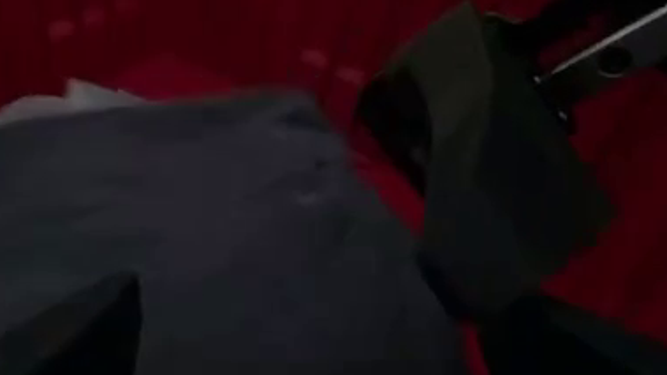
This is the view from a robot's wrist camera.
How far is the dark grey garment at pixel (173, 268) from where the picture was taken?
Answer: 0.225 meters
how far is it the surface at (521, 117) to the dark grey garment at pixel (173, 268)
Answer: 0.156 meters
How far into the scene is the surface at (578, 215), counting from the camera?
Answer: 0.112 meters
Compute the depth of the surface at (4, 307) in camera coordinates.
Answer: 0.204 meters
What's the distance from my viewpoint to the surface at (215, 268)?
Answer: 0.227 meters
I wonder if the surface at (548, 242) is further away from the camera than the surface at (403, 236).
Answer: nope
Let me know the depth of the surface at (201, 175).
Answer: 0.247 meters
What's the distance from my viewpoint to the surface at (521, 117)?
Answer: 0.116 meters
